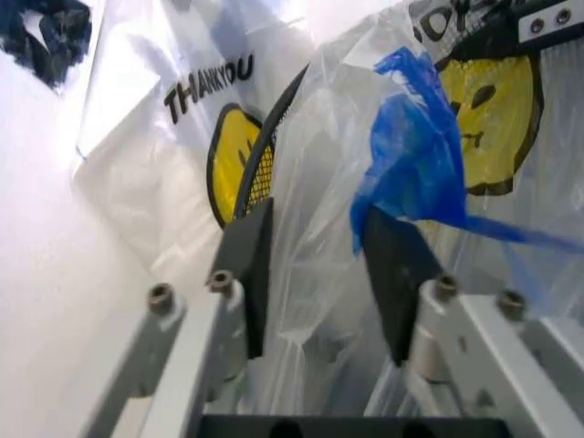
[request] depth from camera for the spot at (x=411, y=172)
(Unit: centimetres) Digits only.
[reply] 13.0
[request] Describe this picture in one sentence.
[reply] A gripper with two black-tipped fingers is at a piece of crumpled blue plastic, above clear and white plastic bags with yellow smiling faces and a black mesh object on a white surface.
[request] From where this photo was taken, how far away is point (x=192, y=222), in centimetres? Digits only.
[reply] 27.0
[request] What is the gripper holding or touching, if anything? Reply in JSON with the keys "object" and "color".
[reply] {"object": "crumpled thin plastic", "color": "blue"}
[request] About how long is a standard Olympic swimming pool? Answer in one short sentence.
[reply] An Olympic swimming pool is 50 metres long.
[request] camera to point (x=527, y=46) distance pls
(Unit: centimetres) Digits only.
[reply] 16.8
[request] Do you think point (x=568, y=40) or point (x=196, y=72) is closer to the camera?
[reply] point (x=568, y=40)
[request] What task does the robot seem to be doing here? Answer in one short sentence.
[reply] It seems to be picking up or sorting plastic bags and scraps of plastic.
